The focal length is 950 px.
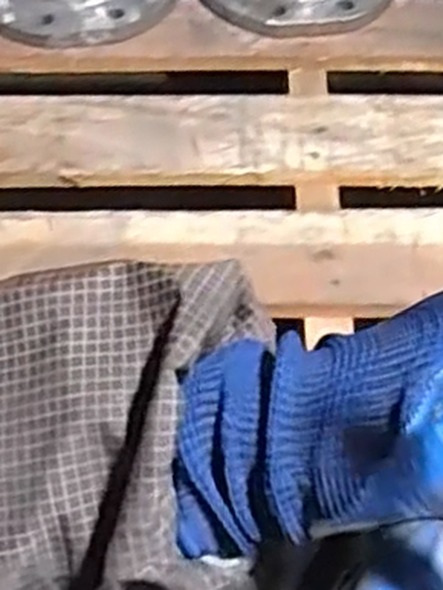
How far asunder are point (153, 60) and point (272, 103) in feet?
0.464

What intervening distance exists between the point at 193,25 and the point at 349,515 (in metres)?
0.772

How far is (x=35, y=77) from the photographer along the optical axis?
3.073 ft

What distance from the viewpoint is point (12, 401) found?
271 millimetres

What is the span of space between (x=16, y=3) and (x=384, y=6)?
0.366 meters

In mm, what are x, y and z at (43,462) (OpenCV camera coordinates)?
(-47, 44, 261)

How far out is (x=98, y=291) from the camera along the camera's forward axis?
0.272m

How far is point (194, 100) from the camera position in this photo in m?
0.872

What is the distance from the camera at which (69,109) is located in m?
0.873

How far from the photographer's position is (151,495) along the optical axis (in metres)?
0.240

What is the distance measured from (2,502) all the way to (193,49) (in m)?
0.722

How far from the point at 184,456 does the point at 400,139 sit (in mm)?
625

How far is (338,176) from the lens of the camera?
0.815 meters

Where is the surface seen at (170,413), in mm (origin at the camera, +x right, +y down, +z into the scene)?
(-12, 29, 241)

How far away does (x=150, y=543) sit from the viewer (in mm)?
243

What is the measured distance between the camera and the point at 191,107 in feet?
2.839

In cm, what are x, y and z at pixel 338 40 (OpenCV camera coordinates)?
(11.4, -25.0, 90.8)

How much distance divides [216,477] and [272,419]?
0.84 inches
